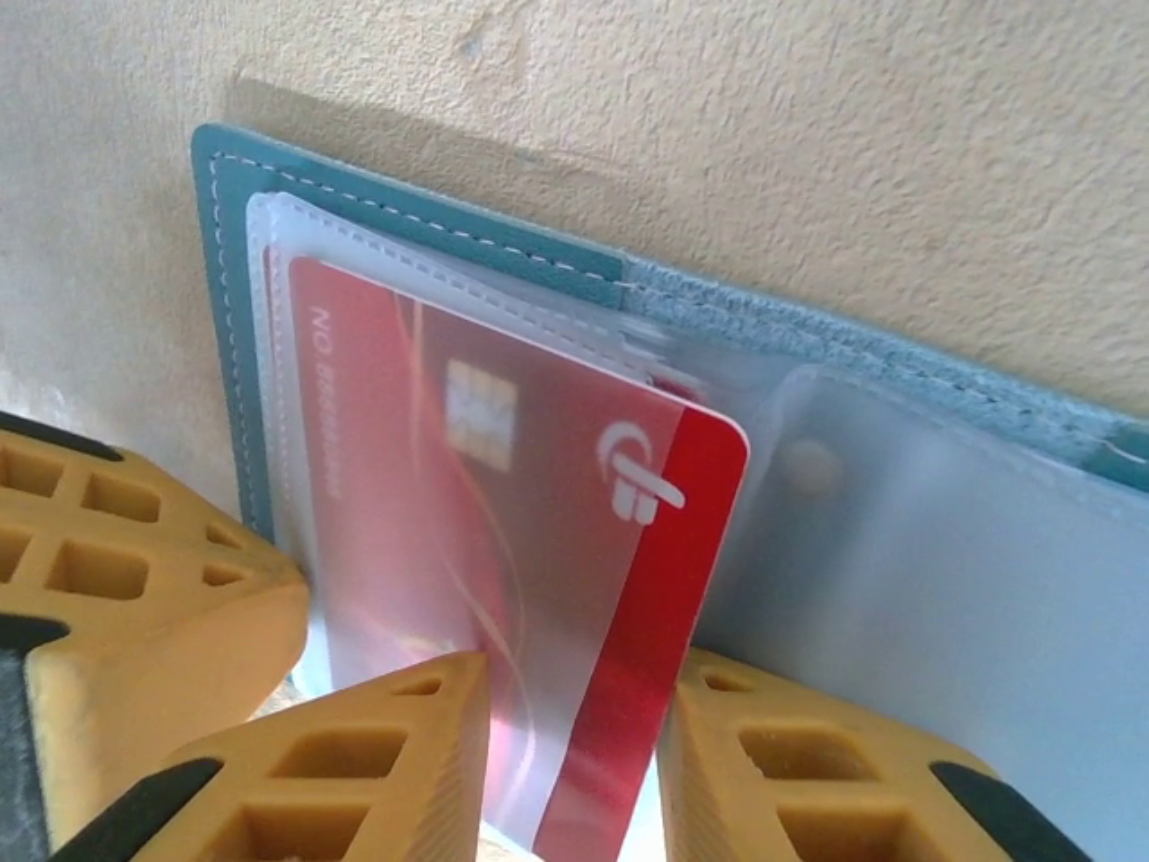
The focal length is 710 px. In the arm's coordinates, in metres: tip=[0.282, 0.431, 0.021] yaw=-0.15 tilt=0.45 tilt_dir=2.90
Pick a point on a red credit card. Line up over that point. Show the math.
Red credit card: pixel (521, 503)
Spot straight below the gripper: (575, 681)
Gap right in the image ≈ -0.004 m
Gap up in the image ≈ 0.030 m
Image right, in the arm's axes = (cos(yaw), sin(yaw)) = (cos(-0.15), sin(-0.15)) = (0.989, -0.149)
Image up, in the arm's axes = (-sin(yaw), cos(yaw)) = (0.149, 0.989)
Move = gap right × image right + gap up × image up = -0.004 × (0.989, -0.149) + 0.030 × (0.149, 0.989) = (0.001, 0.030) m
Goal = tip + move = (0.282, 0.431) + (0.001, 0.030) = (0.283, 0.461) m
Distance to move = √(0.001² + 0.030²) = 0.030 m
Already lined up (within 0.02 m)? 0.030 ≥ 0.02, so no
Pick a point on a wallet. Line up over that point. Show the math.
Wallet: pixel (939, 573)
Spot straight below the gripper: (575, 681)
Gap right in the image ≈ 0.039 m
Gap up in the image ≈ 0.026 m
Image right, in the arm's axes = (cos(yaw), sin(yaw)) = (cos(-0.15), sin(-0.15)) = (0.989, -0.149)
Image up, in the arm's axes = (-sin(yaw), cos(yaw)) = (0.149, 0.989)
Move = gap right × image right + gap up × image up = 0.039 × (0.989, -0.149) + 0.026 × (0.149, 0.989) = (0.042, 0.020) m
Goal = tip + move = (0.282, 0.431) + (0.042, 0.020) = (0.324, 0.451) m
Distance to move = √(0.042² + 0.020²) = 0.047 m
Already lined up (within 0.02 m)? 0.047 ≥ 0.02, so no
